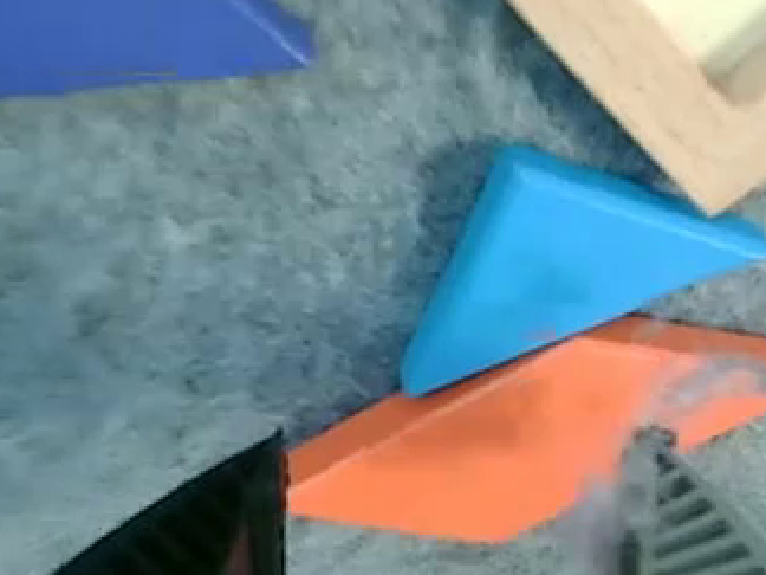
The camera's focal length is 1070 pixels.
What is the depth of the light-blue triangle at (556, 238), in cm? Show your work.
Actual size ≈ 2.5 cm
Endpoints: (520, 147), (591, 327)
Apparent size = √((591 - 520)² + (327 - 147)²) = 193 px
Depth = focal length × actual size / apparent size = 1070 × 2.5 / 193 = 13.9 cm
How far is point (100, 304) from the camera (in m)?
0.139
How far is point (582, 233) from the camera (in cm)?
12.6
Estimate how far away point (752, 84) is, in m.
0.118
